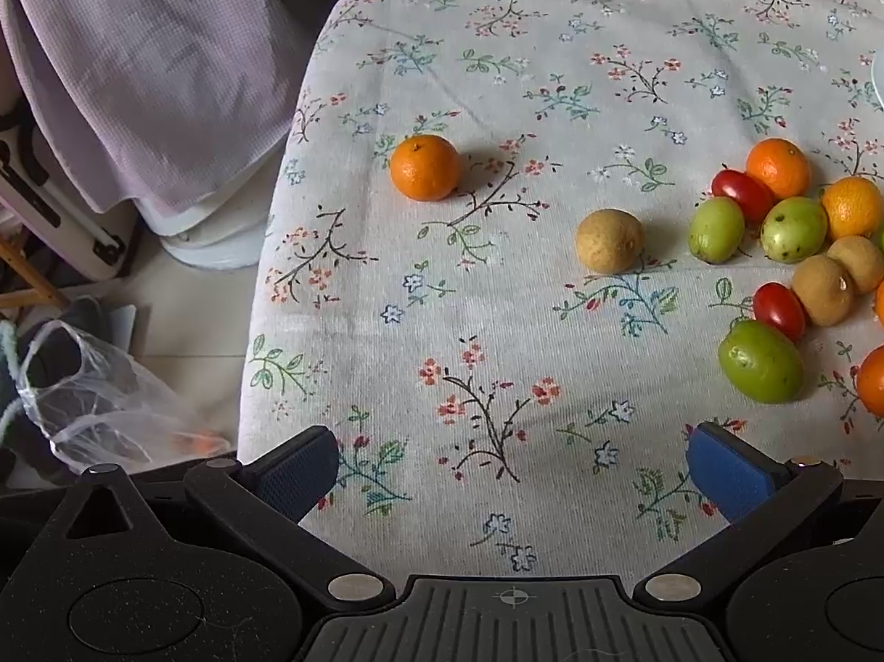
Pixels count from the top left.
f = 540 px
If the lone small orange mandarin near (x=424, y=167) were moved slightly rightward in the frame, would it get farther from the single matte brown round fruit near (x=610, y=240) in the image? No.
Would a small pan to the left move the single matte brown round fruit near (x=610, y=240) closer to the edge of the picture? Yes.
